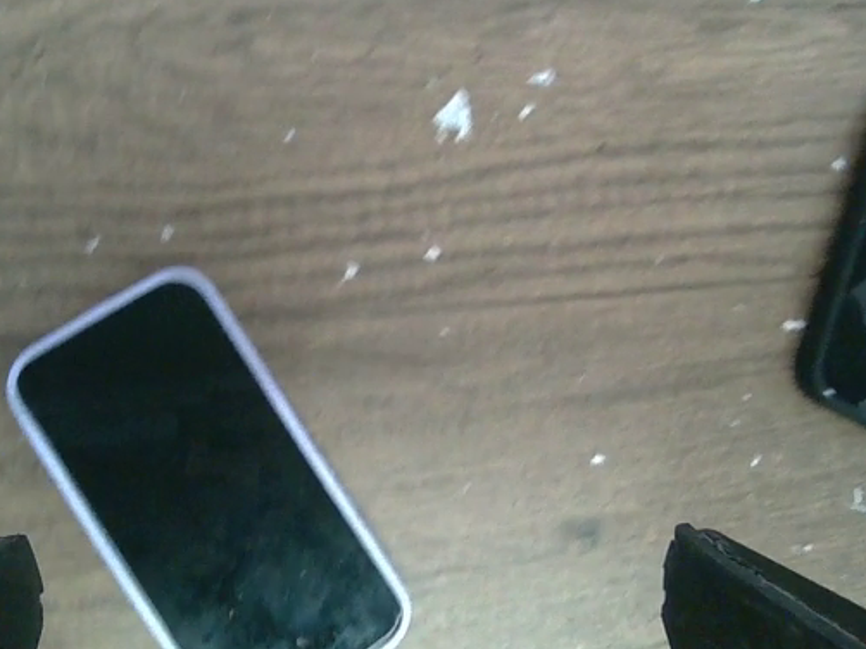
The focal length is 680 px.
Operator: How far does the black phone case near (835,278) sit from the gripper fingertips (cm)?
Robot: 28.0 centimeters.
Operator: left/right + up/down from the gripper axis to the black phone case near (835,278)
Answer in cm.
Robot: 20.4 centimeters right, 2.8 centimeters down.
